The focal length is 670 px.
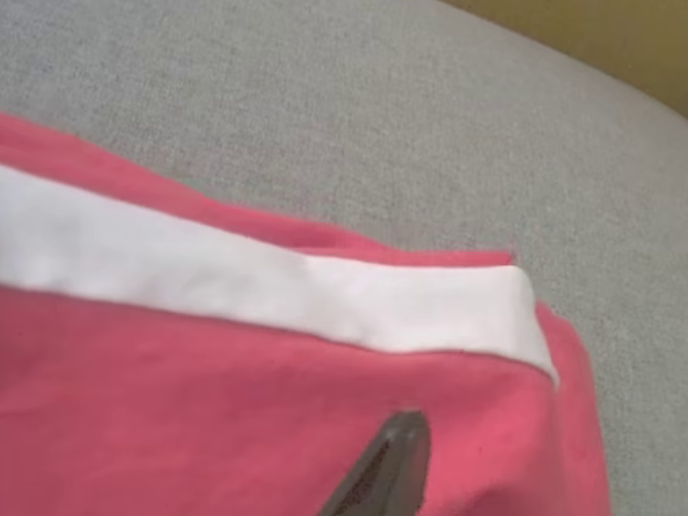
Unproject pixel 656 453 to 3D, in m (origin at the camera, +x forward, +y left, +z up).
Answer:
(0.220, -0.111, -0.070)

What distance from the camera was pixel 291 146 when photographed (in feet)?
0.883

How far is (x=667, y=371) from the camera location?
0.245 metres

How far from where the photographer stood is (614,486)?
0.677 ft

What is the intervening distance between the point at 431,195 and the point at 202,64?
95 mm

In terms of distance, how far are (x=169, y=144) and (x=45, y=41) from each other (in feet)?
0.181

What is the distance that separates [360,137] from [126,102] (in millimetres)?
80

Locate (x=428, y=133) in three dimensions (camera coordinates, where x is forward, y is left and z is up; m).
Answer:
(0.299, -0.036, 0.053)

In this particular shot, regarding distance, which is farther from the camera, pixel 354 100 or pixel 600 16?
pixel 600 16

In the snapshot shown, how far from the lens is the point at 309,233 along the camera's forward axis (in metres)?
0.230

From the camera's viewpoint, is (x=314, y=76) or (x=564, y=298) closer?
(x=564, y=298)

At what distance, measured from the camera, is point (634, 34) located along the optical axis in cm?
43.7

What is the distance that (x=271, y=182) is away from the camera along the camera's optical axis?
0.253m

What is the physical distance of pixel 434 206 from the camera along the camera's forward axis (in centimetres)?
27.0

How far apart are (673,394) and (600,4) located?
28.8cm

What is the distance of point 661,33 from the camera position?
0.435 metres

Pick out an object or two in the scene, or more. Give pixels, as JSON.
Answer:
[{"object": "close garment", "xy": [25, 443]}]

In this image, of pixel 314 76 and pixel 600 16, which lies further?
pixel 600 16
